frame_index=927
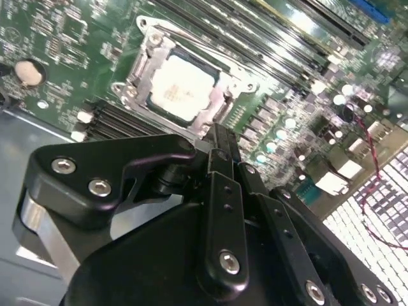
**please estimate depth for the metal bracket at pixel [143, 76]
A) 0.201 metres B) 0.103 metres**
A)

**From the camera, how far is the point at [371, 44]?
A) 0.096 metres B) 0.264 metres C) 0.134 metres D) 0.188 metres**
D)

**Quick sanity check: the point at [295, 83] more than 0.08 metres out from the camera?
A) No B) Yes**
B)

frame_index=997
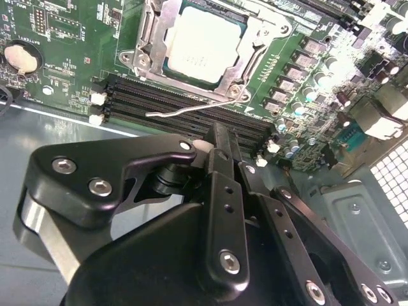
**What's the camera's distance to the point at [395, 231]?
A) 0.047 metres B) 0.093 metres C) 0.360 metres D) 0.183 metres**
D)

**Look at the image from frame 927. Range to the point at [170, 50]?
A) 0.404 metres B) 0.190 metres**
B)

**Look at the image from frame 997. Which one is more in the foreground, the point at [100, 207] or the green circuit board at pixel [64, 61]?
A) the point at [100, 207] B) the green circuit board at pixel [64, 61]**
A)

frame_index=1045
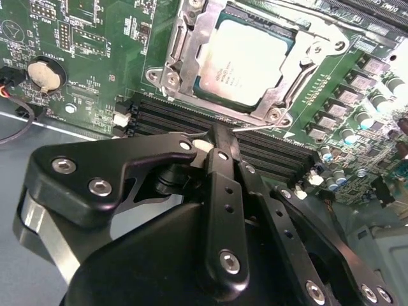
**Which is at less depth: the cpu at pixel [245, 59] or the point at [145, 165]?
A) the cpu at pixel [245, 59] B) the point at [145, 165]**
B)

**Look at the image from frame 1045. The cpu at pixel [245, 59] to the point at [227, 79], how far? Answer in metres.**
0.016 metres

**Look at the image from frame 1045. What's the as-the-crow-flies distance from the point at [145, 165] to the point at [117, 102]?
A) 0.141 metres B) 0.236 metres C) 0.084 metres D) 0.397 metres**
C)

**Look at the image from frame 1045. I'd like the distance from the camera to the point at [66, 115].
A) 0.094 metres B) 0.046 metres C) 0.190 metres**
C)

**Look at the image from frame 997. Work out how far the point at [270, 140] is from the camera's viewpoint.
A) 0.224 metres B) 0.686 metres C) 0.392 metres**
A)

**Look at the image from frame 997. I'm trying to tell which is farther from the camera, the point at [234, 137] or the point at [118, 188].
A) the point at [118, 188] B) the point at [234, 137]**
B)

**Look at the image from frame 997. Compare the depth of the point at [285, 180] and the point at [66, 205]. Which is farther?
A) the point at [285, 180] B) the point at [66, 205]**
A)

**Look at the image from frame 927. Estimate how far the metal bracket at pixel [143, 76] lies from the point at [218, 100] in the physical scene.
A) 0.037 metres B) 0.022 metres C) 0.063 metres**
C)

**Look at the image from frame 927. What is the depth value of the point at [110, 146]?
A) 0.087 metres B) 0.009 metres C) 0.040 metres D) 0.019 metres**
A)

